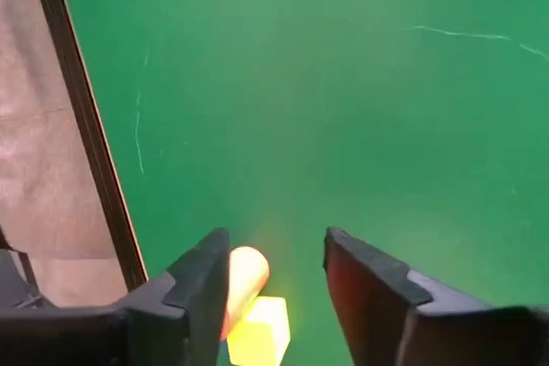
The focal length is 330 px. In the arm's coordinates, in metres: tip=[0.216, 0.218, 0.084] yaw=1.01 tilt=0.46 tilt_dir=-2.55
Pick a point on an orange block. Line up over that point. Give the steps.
Orange block: pixel (245, 280)
Spot straight below the gripper: (332, 193)
Offset right in the image: about -0.041 m
Offset up in the image: about -0.049 m
Image right, in the arm's axes = (cos(yaw), sin(yaw)) = (cos(1.01), sin(1.01)) = (0.532, 0.847)
Image up, in the arm's axes = (-sin(yaw), cos(yaw)) = (-0.847, 0.532)
Move = offset right * image right + offset up * image up = -0.041 * (0.532, 0.847) + (-0.049) * (-0.847, 0.532) = (0.020, -0.061) m
New position = tip + move = (0.216, 0.218) + (0.020, -0.061) = (0.236, 0.157) m
Length of the move = sqrt(0.020^2 + (-0.061)^2) = 0.064 m
Lined up to begin with (within 0.02 m)? 0.064 >= 0.02, so no
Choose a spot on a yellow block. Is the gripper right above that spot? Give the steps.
Yellow block: pixel (262, 330)
Spot straight below the gripper: (332, 193)
Offset right in the image: about -0.030 m
Offset up in the image: about -0.078 m
Image right, in the arm's axes = (cos(yaw), sin(yaw)) = (cos(1.01), sin(1.01)) = (0.532, 0.847)
Image up, in the arm's axes = (-sin(yaw), cos(yaw)) = (-0.847, 0.532)
Move = offset right * image right + offset up * image up = -0.030 * (0.532, 0.847) + (-0.078) * (-0.847, 0.532) = (0.050, -0.067) m
New position = tip + move = (0.216, 0.218) + (0.050, -0.067) = (0.266, 0.151) m
Length of the move = sqrt(0.050^2 + (-0.067)^2) = 0.084 m
Lined up (within 0.02 m)? 0.084 >= 0.02, so no
